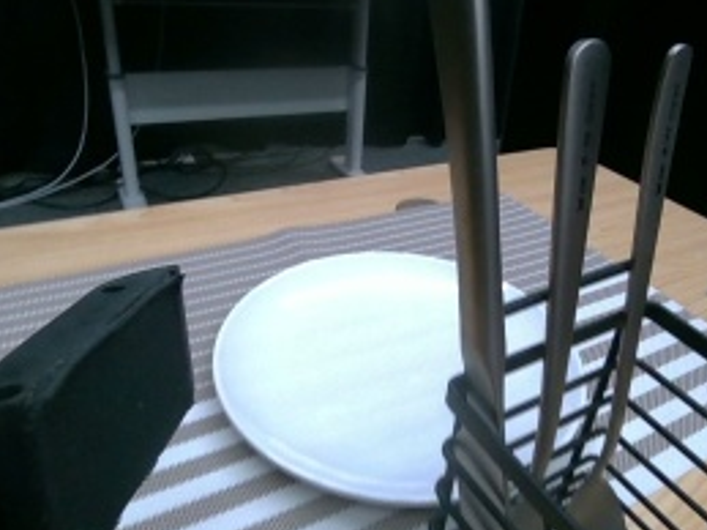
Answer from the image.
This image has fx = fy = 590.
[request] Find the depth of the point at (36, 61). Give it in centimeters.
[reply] 175.8 cm
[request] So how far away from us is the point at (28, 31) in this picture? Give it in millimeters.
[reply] 1714 mm
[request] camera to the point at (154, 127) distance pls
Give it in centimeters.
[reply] 205.6 cm
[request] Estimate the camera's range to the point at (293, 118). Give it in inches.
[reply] 87.6 in
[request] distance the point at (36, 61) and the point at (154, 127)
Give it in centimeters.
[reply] 40.0 cm
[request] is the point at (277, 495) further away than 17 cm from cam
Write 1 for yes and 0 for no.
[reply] 1
